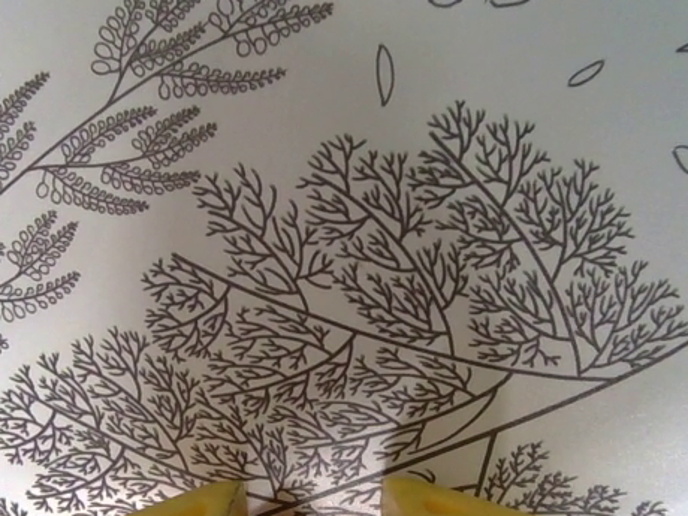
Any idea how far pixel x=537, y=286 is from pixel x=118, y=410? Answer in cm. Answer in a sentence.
The distance separating pixel x=537, y=286 and pixel x=118, y=410 is roughly 6.8 centimetres.
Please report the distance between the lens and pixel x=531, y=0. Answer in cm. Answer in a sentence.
The depth of pixel x=531, y=0 is 7.6 centimetres.
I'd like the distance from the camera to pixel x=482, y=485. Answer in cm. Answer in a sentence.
In this image, the depth of pixel x=482, y=485 is roughly 9.0 centimetres.
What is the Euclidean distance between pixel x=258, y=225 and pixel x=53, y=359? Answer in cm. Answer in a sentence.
A string stretched from pixel x=258, y=225 to pixel x=53, y=359 would measure 4.2 centimetres.
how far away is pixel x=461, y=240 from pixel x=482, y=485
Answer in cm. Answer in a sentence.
As the crow flies, pixel x=482, y=485 to pixel x=461, y=240 is 3.8 centimetres.
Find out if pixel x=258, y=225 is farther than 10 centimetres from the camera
No.
